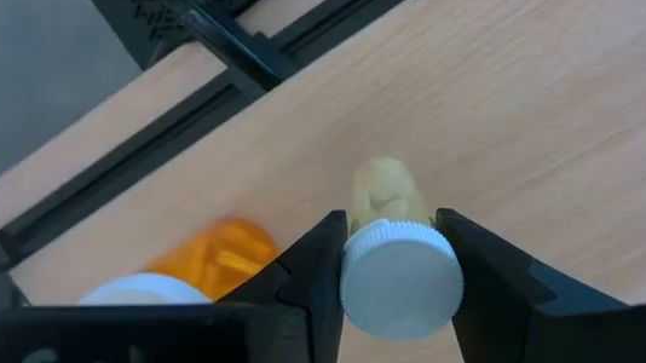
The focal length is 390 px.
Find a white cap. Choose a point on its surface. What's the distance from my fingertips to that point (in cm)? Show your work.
Where the fingertips would meet: at (391, 228), depth ≈ 11.0 cm
White cap: at (403, 276), depth ≈ 7.2 cm
Ahead = object depth − fingertip depth = 7.2 − 11.0 = -3.8 cm
Right of the fingertips ≈ -0.1 cm
Down from the fingertips ≈ 0.2 cm
Total distance = √(ahead² + right² + down²) = √((-3.8)² + (-0.1)² + 0.2²) = 3.8 cm
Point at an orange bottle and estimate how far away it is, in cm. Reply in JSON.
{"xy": [231, 251], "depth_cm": 15.3}
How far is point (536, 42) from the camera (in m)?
0.140
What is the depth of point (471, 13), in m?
0.140
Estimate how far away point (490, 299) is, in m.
0.071
